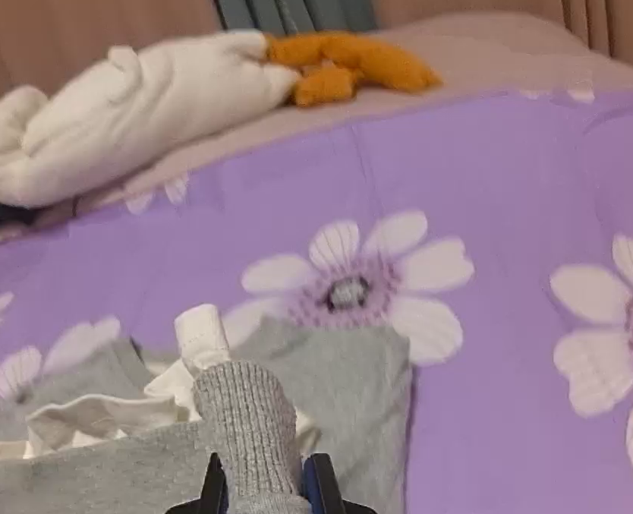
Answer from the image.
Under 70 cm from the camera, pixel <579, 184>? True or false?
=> True.
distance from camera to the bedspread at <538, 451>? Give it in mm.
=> 249 mm.
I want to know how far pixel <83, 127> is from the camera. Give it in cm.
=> 62.5 cm.
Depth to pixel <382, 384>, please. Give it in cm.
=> 29.1 cm.
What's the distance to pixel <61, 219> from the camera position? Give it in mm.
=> 733 mm.
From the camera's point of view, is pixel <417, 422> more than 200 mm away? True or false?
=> True.
